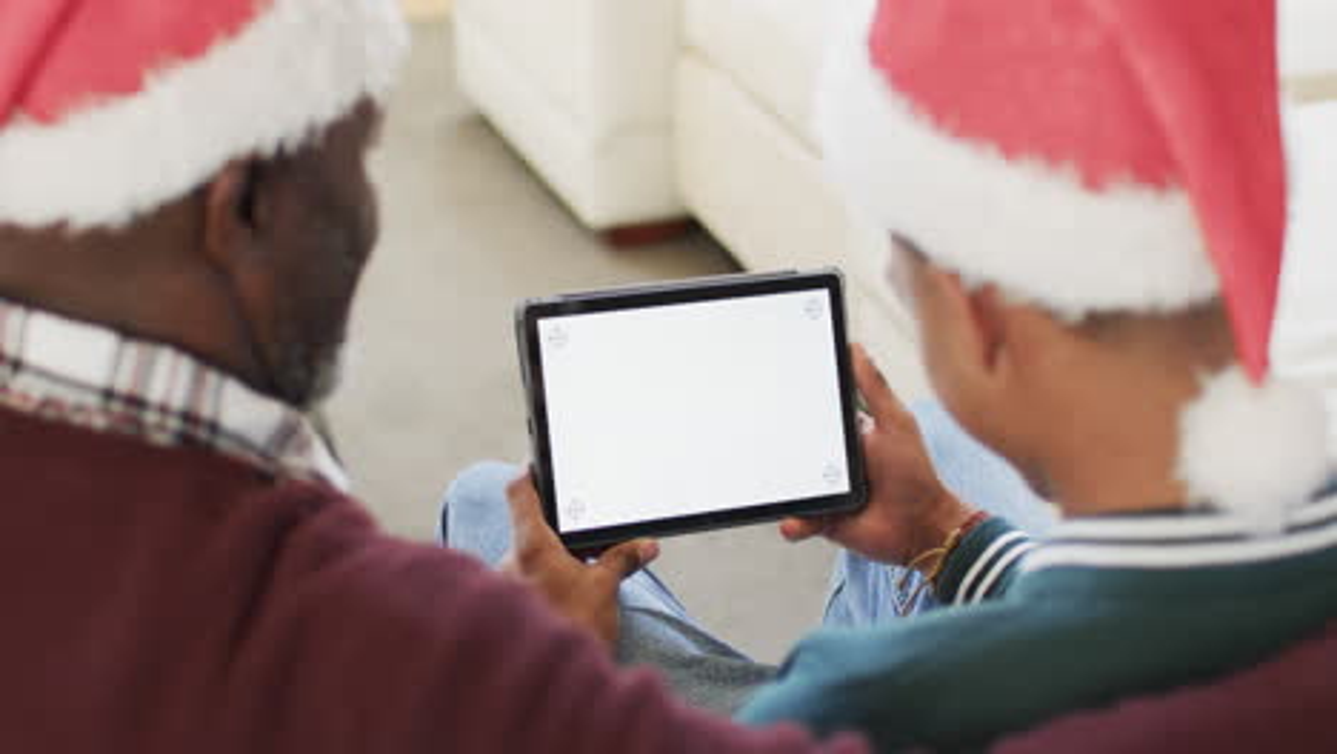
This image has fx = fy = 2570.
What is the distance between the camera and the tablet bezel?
1.89 m
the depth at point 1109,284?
1.44 m
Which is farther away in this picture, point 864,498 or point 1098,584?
point 864,498
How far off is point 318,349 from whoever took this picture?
1.54 m
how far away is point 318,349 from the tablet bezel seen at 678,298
0.42 m
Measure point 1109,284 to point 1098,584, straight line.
0.17 m
